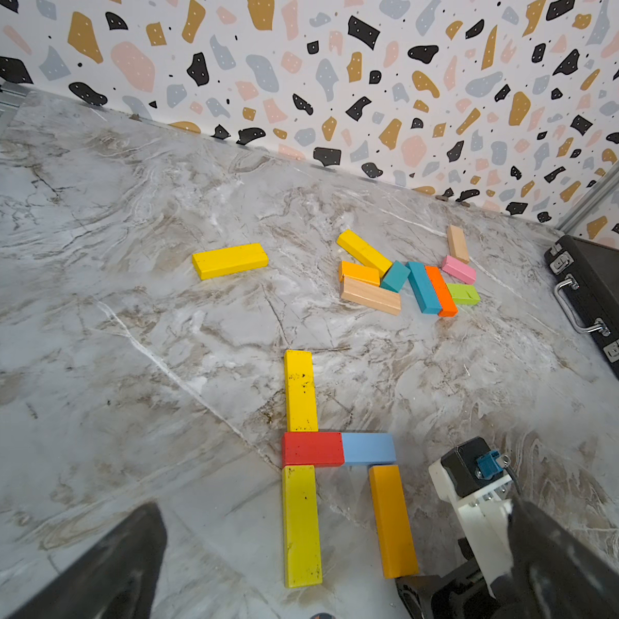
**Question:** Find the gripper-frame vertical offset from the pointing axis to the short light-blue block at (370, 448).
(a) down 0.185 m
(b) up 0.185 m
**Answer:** (a)

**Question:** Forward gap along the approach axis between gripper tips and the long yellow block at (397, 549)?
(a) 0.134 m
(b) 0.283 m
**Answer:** (a)

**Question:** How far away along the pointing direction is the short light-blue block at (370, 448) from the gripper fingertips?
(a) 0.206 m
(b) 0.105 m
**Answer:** (a)

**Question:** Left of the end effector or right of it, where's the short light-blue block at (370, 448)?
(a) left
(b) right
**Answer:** (b)

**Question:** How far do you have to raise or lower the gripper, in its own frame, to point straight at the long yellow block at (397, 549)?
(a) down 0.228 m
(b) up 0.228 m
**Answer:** (a)

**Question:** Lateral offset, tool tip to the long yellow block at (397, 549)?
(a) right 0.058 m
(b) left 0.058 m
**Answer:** (a)

